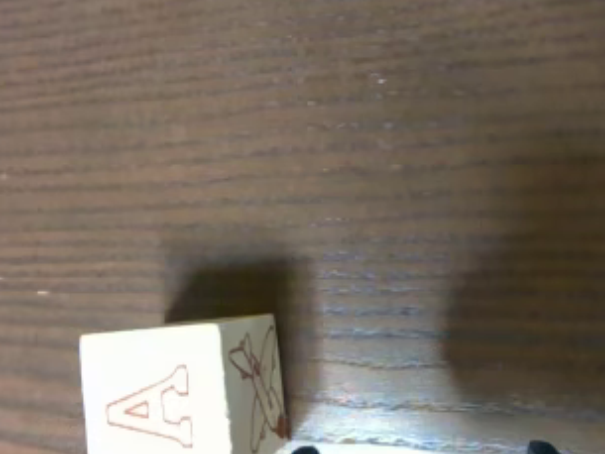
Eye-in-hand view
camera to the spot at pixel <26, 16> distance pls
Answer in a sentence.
The spot at pixel <26, 16> lies at roughly 179 mm from the camera.
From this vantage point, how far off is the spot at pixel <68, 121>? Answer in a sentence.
The spot at pixel <68, 121> lies at roughly 173 mm from the camera.
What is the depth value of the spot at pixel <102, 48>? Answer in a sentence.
From the lens, the spot at pixel <102, 48> is about 171 mm away.
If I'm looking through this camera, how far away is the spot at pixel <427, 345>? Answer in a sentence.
Relative to the camera, the spot at pixel <427, 345> sits at a depth of 136 mm.
